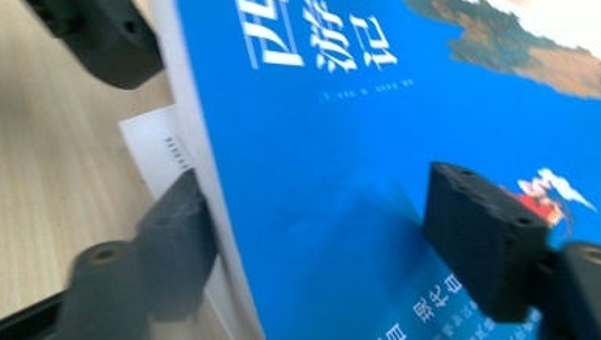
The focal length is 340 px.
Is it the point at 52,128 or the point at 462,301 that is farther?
the point at 52,128

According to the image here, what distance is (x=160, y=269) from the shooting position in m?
0.065

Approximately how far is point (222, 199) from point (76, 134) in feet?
0.387

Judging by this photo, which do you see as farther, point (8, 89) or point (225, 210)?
point (8, 89)

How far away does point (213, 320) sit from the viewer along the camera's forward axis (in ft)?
0.383

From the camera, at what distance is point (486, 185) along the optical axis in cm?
8.0

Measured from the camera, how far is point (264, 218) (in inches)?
3.82

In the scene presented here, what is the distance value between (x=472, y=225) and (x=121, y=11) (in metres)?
0.095

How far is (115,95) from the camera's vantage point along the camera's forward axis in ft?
0.577

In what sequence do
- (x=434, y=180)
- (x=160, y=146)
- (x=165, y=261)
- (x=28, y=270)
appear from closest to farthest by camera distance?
(x=165, y=261) < (x=434, y=180) < (x=28, y=270) < (x=160, y=146)

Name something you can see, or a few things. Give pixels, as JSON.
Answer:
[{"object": "book", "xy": [339, 173]}]

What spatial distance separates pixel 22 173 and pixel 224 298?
10.5 centimetres

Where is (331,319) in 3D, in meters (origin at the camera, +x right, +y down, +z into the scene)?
(0.009, 0.042, 0.096)

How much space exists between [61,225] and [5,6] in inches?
7.15

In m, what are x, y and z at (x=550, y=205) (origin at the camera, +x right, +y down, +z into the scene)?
(0.106, 0.015, 0.144)

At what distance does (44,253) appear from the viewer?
12.3cm

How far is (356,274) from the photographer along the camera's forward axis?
104mm

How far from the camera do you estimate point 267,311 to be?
0.092 m
